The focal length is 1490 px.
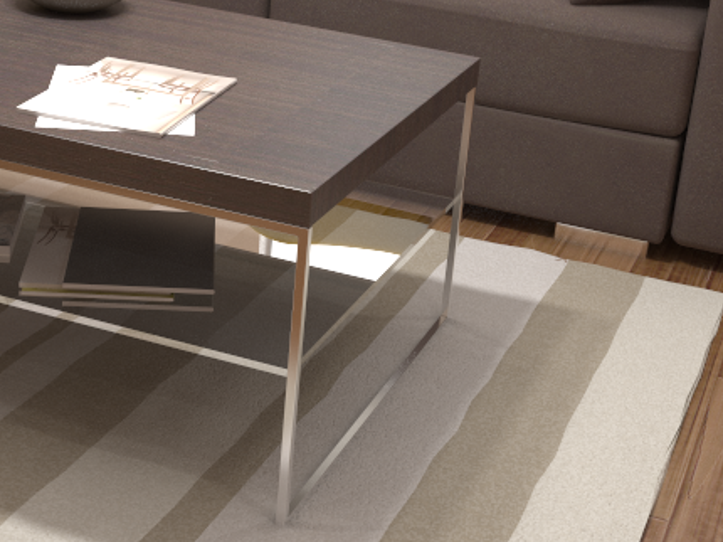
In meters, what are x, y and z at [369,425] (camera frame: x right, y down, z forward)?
(0.01, 0.27, 2.63)

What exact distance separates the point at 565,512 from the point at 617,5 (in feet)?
4.58

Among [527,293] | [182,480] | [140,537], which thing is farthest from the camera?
[527,293]

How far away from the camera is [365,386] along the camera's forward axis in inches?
108

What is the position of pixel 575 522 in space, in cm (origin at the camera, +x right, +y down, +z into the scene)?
(34, 40, 240)

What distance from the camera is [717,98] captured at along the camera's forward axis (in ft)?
10.6

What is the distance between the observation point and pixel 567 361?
2.92 metres

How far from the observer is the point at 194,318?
2351mm

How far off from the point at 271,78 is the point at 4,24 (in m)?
0.55

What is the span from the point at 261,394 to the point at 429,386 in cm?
32

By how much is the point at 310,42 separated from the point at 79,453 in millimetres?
893

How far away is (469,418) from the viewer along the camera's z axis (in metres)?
2.68

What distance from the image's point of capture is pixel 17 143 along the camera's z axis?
2.24 meters

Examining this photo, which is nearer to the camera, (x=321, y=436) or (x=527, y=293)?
(x=321, y=436)

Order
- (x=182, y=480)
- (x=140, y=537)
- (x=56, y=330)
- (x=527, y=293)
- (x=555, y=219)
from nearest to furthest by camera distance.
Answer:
1. (x=140, y=537)
2. (x=182, y=480)
3. (x=56, y=330)
4. (x=527, y=293)
5. (x=555, y=219)

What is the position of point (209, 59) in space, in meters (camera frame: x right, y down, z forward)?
(-0.27, -0.38, 2.66)

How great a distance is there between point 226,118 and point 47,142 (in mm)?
293

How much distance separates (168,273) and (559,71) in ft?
4.10

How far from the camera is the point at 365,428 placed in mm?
2619

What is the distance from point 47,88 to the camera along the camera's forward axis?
2419 millimetres

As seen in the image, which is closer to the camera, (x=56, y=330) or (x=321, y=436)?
(x=321, y=436)

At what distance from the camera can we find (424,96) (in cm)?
256

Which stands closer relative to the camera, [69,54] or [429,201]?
[69,54]
